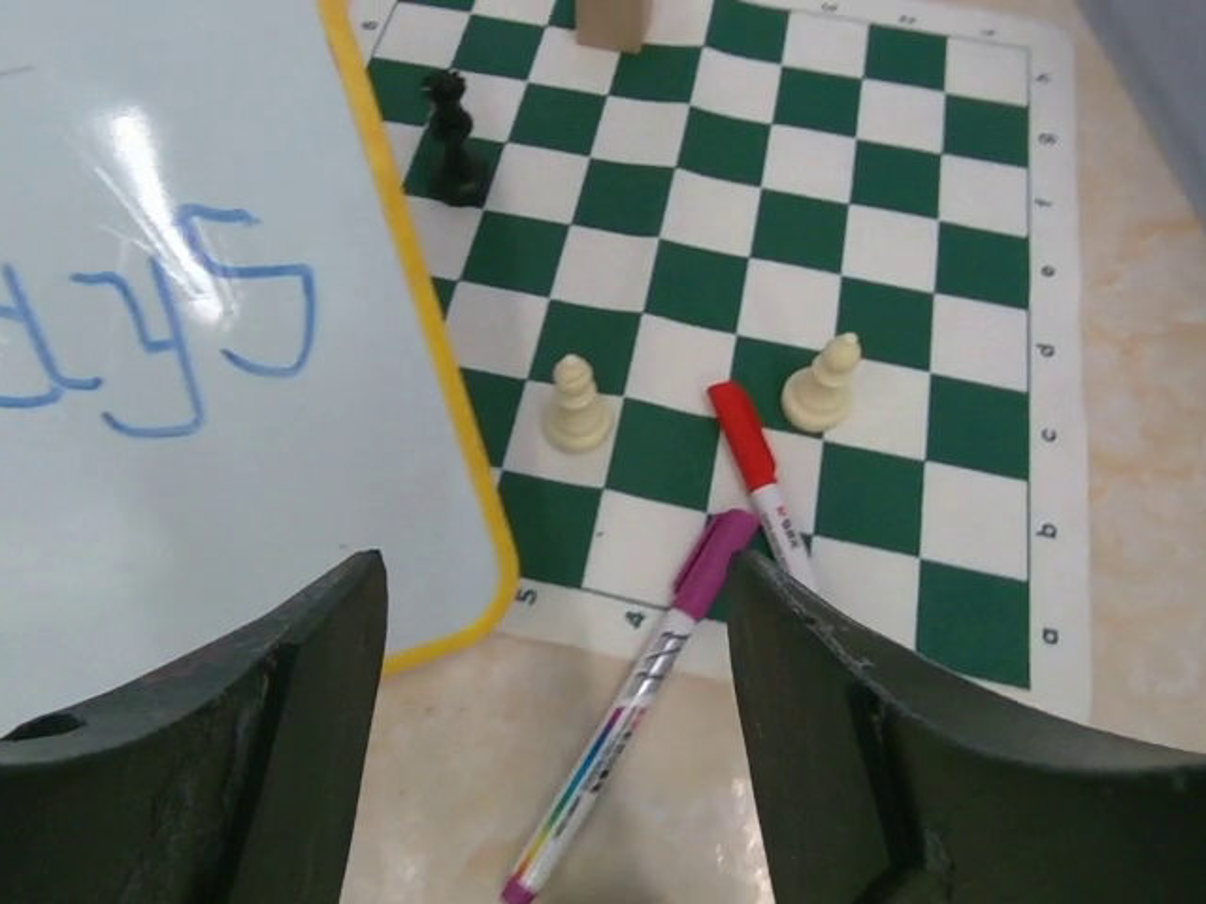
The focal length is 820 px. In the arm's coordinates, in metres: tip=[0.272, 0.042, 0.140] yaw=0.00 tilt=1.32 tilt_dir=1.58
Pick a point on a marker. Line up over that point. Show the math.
Marker: at (732, 526)
Where the gripper would land: (573, 693)
Offset right in the image ≈ 0.053 m
Offset up in the image ≈ 0.053 m
Image right, in the arm's axes = (cos(yaw), sin(yaw)) = (cos(0.00), sin(0.00)) = (1.000, 0.000)
Image up, in the arm's axes = (-sin(yaw), cos(yaw)) = (0.000, 1.000)
Move = offset right · image right + offset up · image up = 0.053 · (1.000, 0.000) + 0.053 · (0.000, 1.000) = (0.053, 0.053) m
Goal = tip + move = (0.272, 0.042) + (0.053, 0.053) = (0.325, 0.095) m
Distance to move = √(0.053² + 0.053²) = 0.075 m
Lined up to begin with (within 0.02 m)? 0.075 ≥ 0.02, so no
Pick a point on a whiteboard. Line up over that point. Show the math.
Whiteboard: at (129, 409)
Where the gripper would land: (573, 693)
Offset right in the image ≈ -0.107 m
Offset up in the image ≈ 0.050 m
Image right, in the arm's axes = (cos(yaw), sin(yaw)) = (cos(0.00), sin(0.00)) = (1.000, 0.000)
Image up, in the arm's axes = (-sin(yaw), cos(yaw)) = (0.000, 1.000)
Move = offset right · image right + offset up · image up = -0.107 · (1.000, 0.000) + 0.050 · (0.000, 1.000) = (-0.107, 0.050) m
Goal = tip + move = (0.272, 0.042) + (-0.107, 0.050) = (0.165, 0.092) m
Distance to move = √((-0.107)² + 0.050²) = 0.118 m
Lined up to begin with (within 0.02 m)? 0.118 ≥ 0.02, so no
